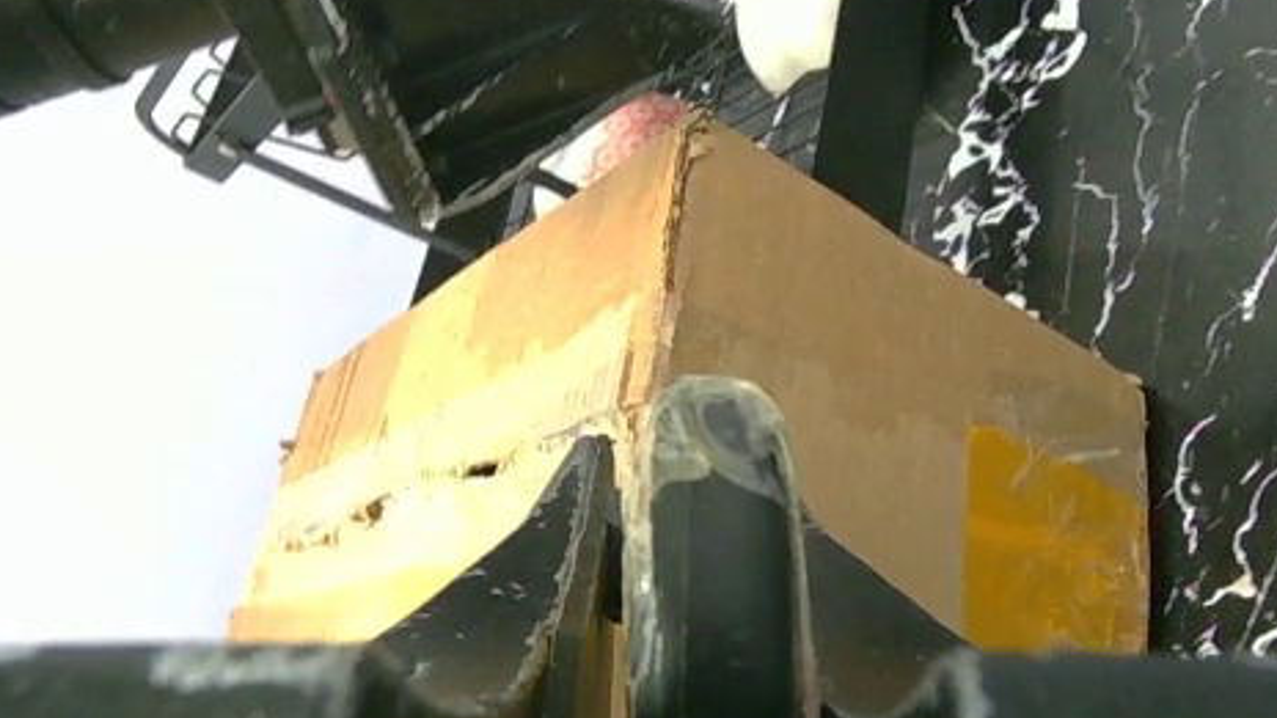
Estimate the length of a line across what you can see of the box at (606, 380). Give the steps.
Real span ≈ 28.2 cm
Endpoints: (318, 377), (1138, 388)
Span in the image = √((1138 - 318)² + (388 - 377)²) = 820 px
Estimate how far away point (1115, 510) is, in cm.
30.0
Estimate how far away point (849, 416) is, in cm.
23.7
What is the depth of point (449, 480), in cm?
26.8
